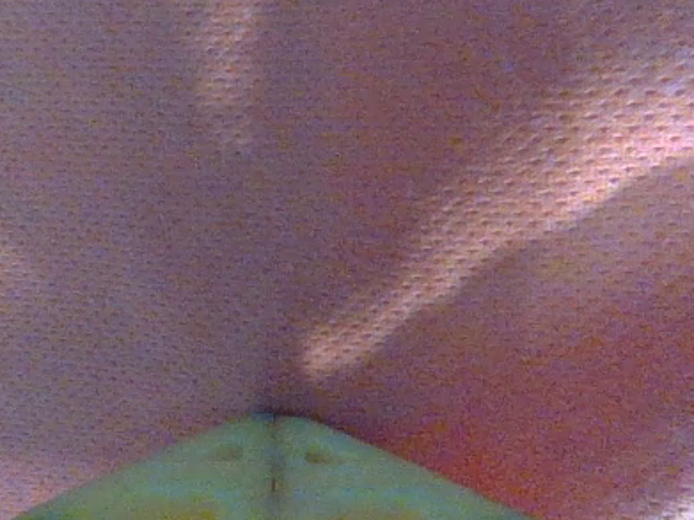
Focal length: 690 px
> For pointing straight at the cloth at (144,110), is the needed shift up or down in the camera frame?
Up
> How far left or right should I steer the arm to line up with the cloth at (144,110), in mm? No need to be exact.
17 mm to the left
> depth from camera for the cloth at (144,110)
Answer in mm. No need to be exact.
Approximately 87 mm
